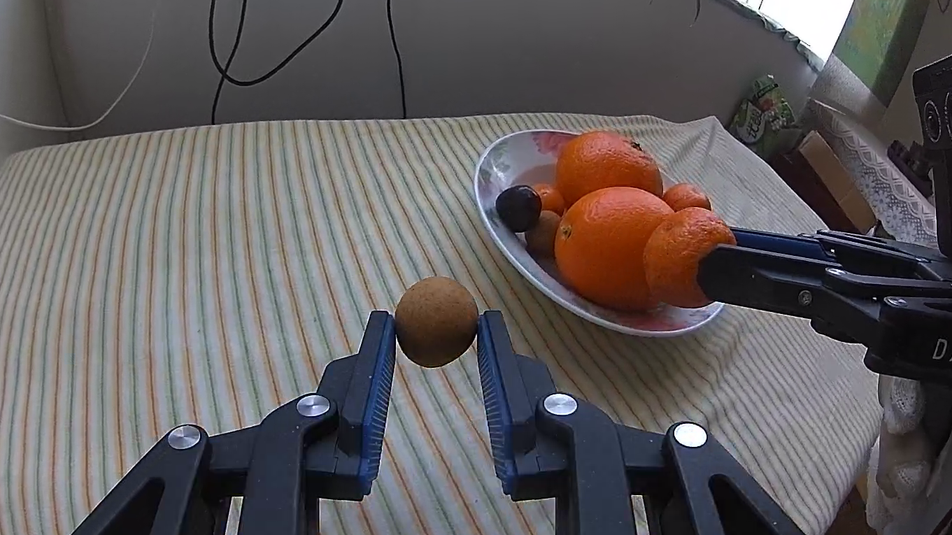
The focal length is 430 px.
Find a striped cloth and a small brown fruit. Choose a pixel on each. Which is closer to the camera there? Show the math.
Striped cloth: at (136, 287), depth ≈ 17.5 cm
Small brown fruit: at (435, 315), depth ≈ 11.5 cm
Comparison: 11.5 < 17.5
Closer: small brown fruit
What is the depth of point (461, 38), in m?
0.47
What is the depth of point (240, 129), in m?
0.29
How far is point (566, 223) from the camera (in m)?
0.21
